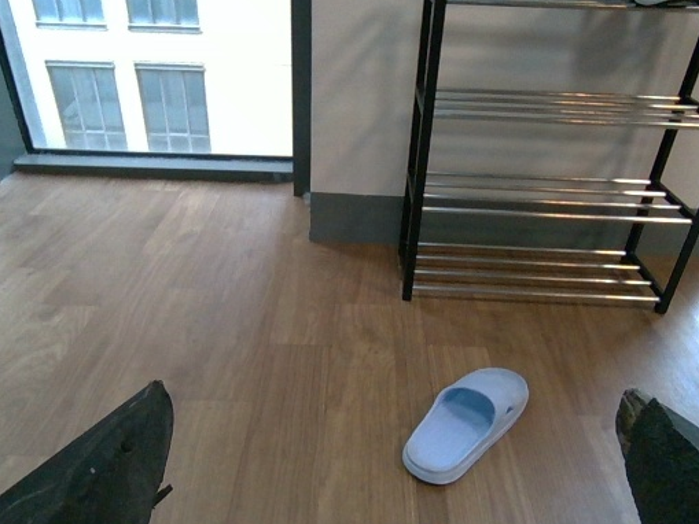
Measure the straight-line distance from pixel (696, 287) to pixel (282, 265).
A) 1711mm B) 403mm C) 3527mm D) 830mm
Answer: D) 830mm
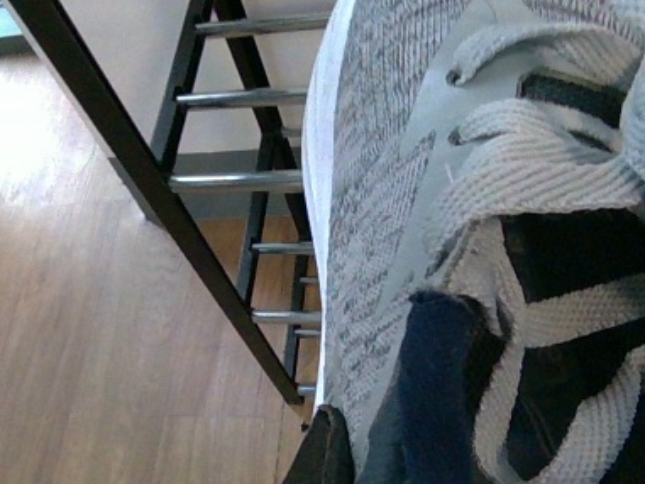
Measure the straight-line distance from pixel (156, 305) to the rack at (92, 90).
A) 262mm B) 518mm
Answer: B) 518mm
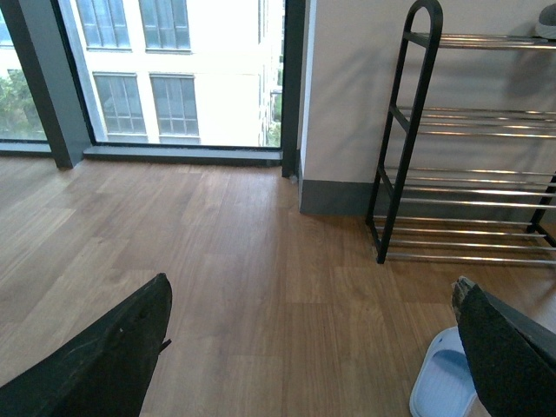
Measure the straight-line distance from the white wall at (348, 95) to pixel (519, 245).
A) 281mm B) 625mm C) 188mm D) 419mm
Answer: B) 625mm
